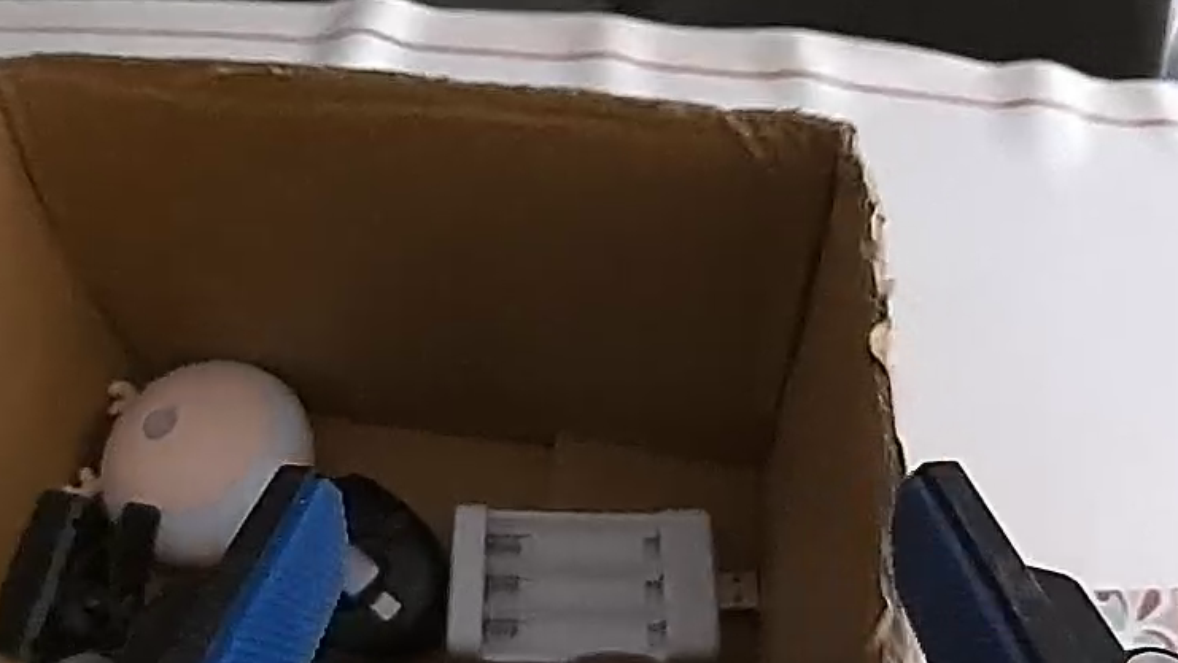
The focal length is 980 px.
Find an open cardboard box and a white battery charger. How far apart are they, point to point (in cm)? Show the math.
Open cardboard box: at (430, 213), depth ≈ 24.4 cm
White battery charger: at (581, 582), depth ≈ 26.4 cm
Offset in the image plane ≈ 11.0 cm
Depth offset = 26.4 - 24.4 = 2.0 cm
Total distance = √(offset in the image plane² + depth offset²) = √(11.0² + 2.0²) = 11.2 cm
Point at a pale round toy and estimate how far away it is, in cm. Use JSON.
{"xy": [207, 452], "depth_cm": 26.6}
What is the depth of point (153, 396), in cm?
28.4
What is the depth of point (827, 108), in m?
0.460
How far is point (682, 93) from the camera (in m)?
0.464
